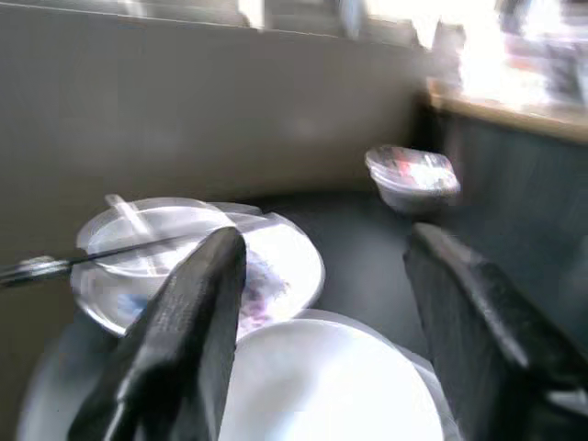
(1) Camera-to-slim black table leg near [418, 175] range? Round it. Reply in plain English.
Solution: No slim black table leg in view, so I can't say.
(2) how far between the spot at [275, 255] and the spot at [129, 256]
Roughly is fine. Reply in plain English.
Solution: Estimated: 145 mm.
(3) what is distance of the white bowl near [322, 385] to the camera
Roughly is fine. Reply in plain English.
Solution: 248 mm from the camera.
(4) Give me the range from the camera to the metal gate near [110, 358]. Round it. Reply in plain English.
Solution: I don't see a metal gate.
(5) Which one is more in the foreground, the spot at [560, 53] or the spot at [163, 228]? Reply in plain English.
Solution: That would be the spot at [163, 228].
